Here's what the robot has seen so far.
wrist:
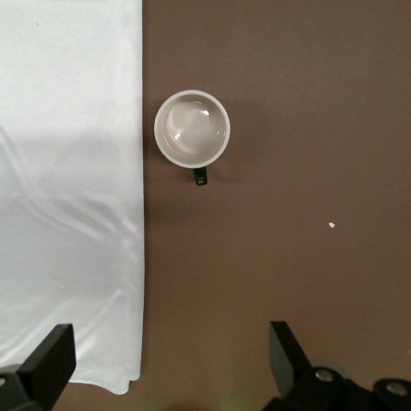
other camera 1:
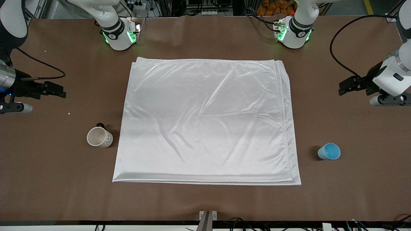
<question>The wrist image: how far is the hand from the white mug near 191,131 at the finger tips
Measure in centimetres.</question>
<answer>37.0</answer>
